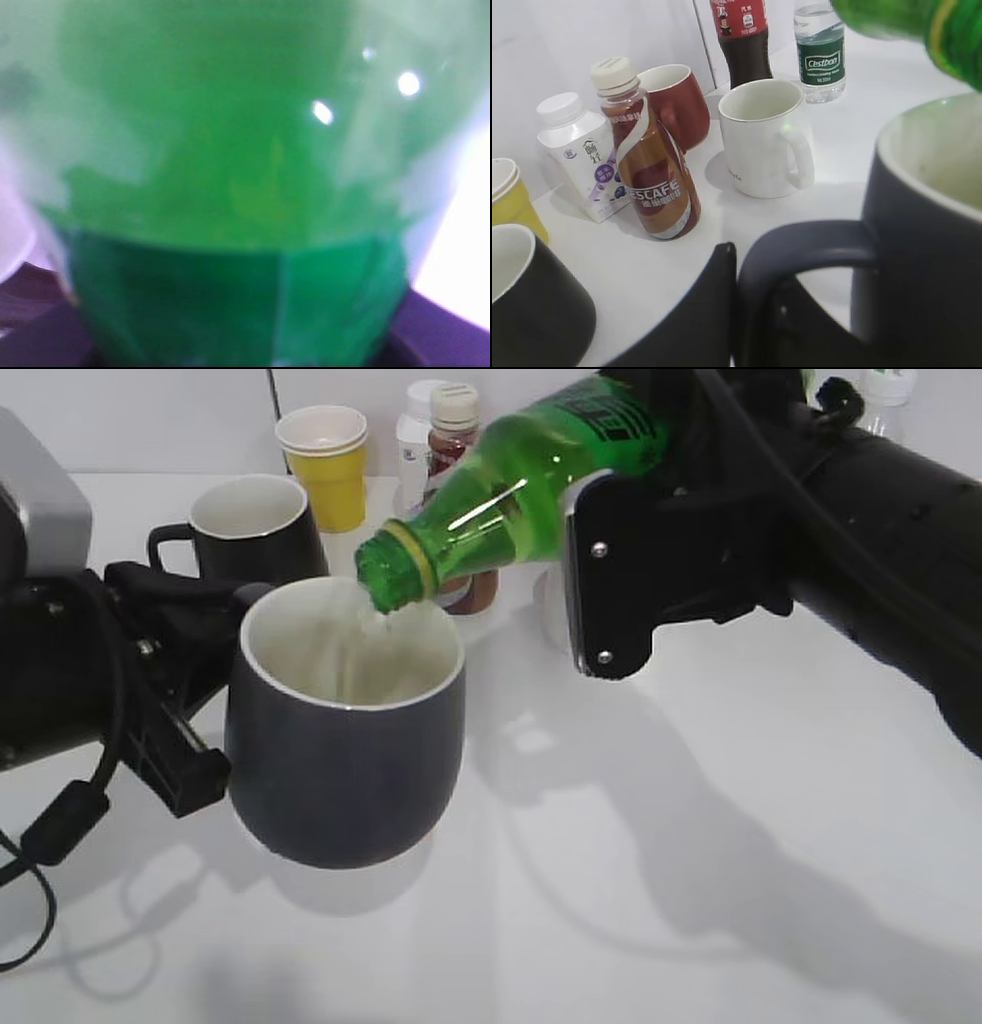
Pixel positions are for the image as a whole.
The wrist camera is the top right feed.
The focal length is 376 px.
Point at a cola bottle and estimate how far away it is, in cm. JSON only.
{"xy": [742, 39], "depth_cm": 42.4}
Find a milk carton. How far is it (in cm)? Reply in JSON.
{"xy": [580, 157], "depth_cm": 34.9}
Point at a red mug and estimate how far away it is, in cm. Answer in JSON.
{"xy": [676, 102], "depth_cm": 43.0}
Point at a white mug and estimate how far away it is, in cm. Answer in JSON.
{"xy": [764, 138], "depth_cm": 32.4}
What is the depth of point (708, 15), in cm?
54.9
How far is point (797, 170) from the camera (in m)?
0.344
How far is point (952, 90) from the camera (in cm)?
45.2
